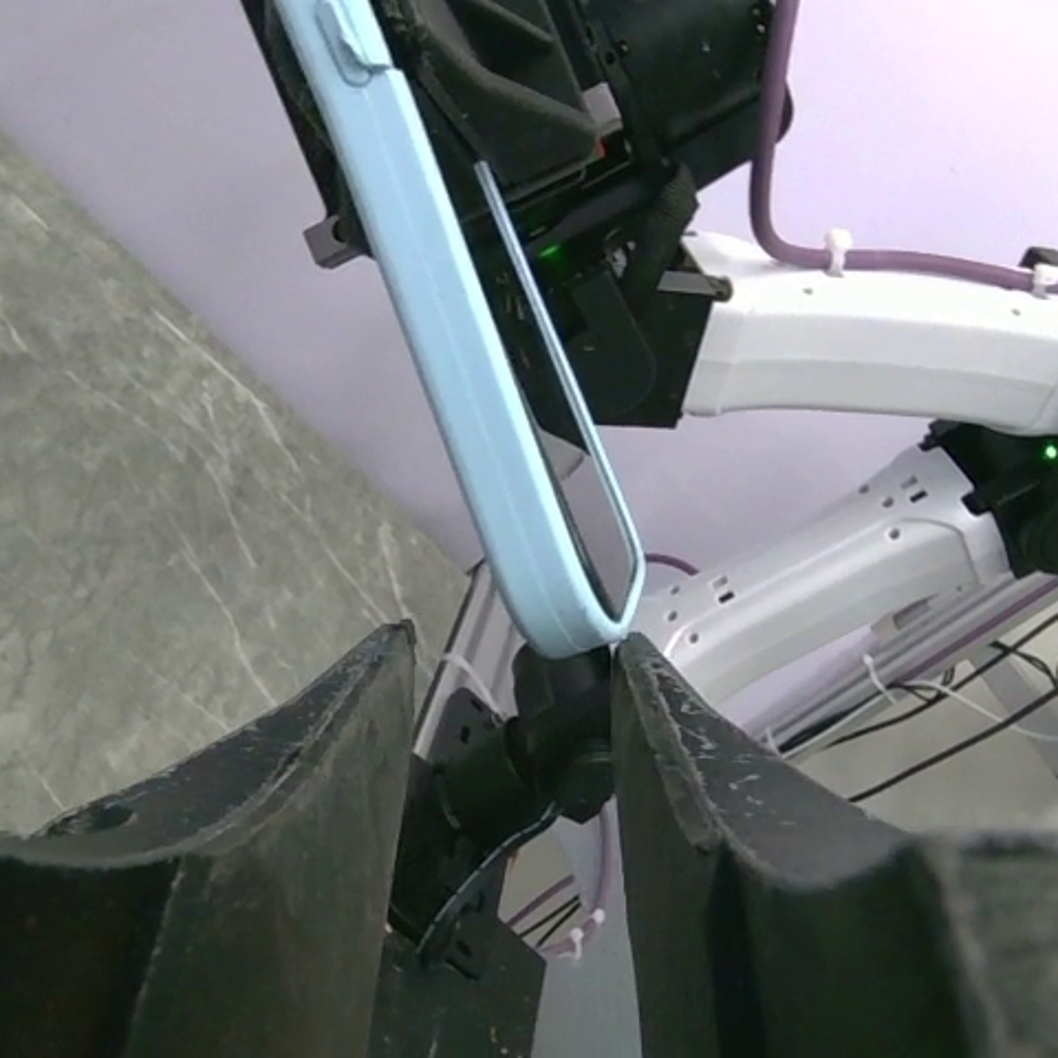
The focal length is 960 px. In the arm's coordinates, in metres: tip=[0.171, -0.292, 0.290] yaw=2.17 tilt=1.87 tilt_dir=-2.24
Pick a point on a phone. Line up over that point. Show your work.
Phone: at (569, 574)
Going straight down, the gripper lands: left of the picture
Gap right in the picture ≈ -0.008 m (as if seen from straight overhead; perspective puts the point's pixel right of the landing spot)
Gap up in the picture ≈ -0.015 m
Picture right, in the arm's axes = (cos(yaw), sin(yaw)) = (cos(2.17), sin(2.17)) = (-0.564, 0.826)
Picture up, in the arm's axes = (-sin(yaw), cos(yaw)) = (-0.826, -0.564)
Move = gap right · picture right + gap up · picture up = -0.008 · (-0.564, 0.826) + (-0.015) · (-0.826, -0.564) = (0.017, 0.002) m
Goal = tip + move = (0.171, -0.292) + (0.017, 0.002) = (0.188, -0.290) m
Distance to move = √(0.017² + 0.002²) = 0.017 m
Lined up before the move (within 0.02 m)? 0.017 < 0.02, so yes
